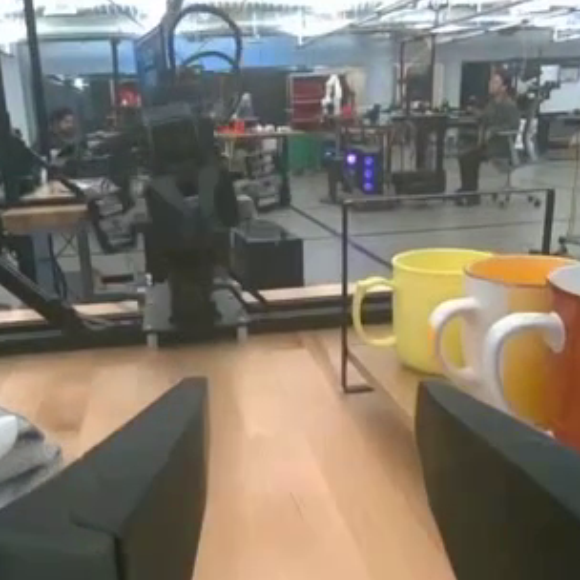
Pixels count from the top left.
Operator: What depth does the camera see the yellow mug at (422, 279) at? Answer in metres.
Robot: I'd say 0.479 meters.
